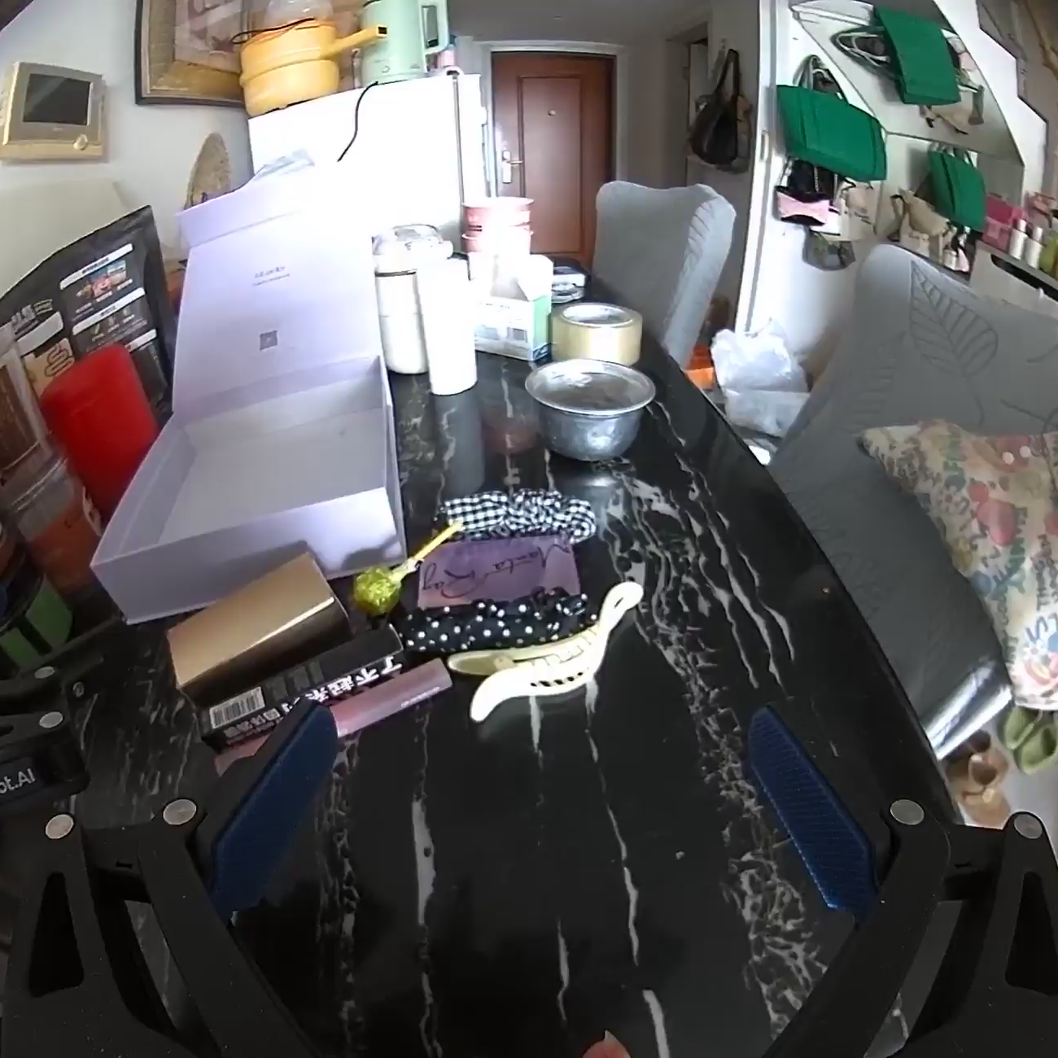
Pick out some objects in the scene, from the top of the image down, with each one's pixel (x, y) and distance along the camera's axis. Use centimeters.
1. tape roll: [603, 332]; 48.7 cm
2. metal bowl: [588, 410]; 33.5 cm
3. lavender gift box: [277, 443]; 41.7 cm
4. black white checkered scrunchie: [518, 513]; 29.4 cm
5. purple card: [504, 570]; 28.3 cm
6. black polka dot scrunchie: [543, 617]; 24.8 cm
7. gold cardboard box: [274, 622]; 22.9 cm
8. pink slim box: [383, 701]; 22.9 cm

